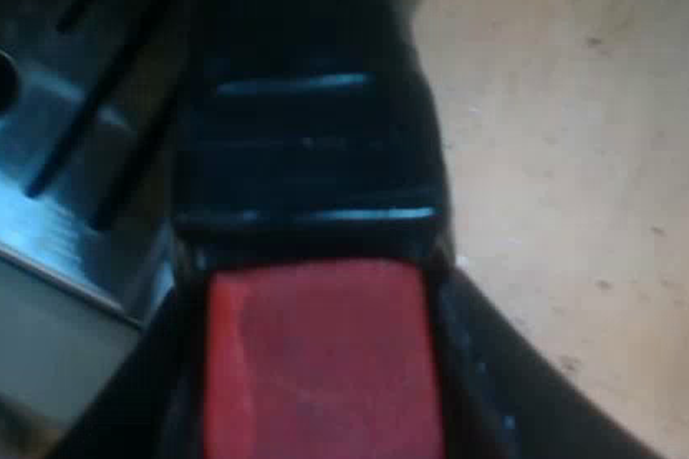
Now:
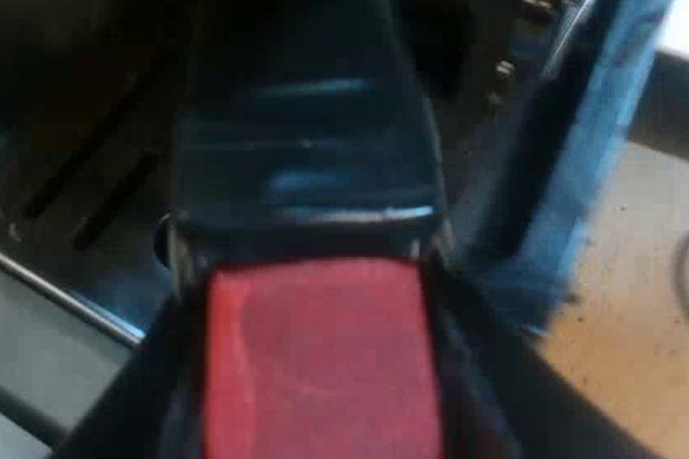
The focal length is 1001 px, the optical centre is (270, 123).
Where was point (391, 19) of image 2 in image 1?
moved
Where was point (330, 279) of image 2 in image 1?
moved
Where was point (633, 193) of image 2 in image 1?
[507, 3]
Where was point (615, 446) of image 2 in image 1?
on the gripper
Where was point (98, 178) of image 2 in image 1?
out of view
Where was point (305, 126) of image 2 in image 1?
moved
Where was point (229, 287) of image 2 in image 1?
moved
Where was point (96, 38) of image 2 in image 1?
out of view
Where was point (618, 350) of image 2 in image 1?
[488, 172]
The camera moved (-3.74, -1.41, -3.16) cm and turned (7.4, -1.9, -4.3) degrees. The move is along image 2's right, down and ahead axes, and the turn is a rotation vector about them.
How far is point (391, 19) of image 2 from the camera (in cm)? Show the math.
Same point in image 1: it moved, so can't triangulate
Depth by eye ≈ 10.8 cm
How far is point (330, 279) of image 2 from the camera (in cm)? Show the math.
Same point in image 1: it moved, so can't triangulate
Depth by eye ≈ 9.3 cm
